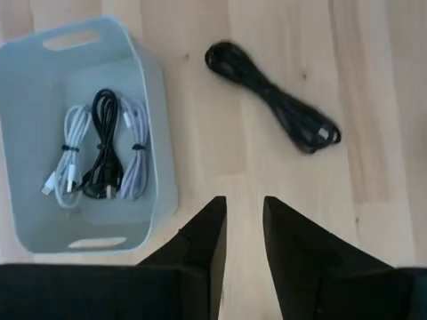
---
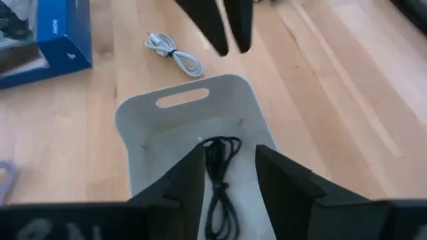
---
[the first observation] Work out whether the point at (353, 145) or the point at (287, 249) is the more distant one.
point at (353, 145)

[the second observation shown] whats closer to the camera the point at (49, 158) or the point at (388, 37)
point at (49, 158)

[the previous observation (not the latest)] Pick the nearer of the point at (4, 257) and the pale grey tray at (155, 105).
pale grey tray at (155, 105)

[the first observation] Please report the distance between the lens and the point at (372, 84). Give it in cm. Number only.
26.7

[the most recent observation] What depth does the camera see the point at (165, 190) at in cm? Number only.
6.3

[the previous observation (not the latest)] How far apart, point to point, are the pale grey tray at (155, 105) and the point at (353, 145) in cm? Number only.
19.2

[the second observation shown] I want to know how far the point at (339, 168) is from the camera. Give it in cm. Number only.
26.0

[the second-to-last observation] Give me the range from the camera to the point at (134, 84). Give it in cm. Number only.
31.2

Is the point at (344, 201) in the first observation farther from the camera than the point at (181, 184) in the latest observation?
yes

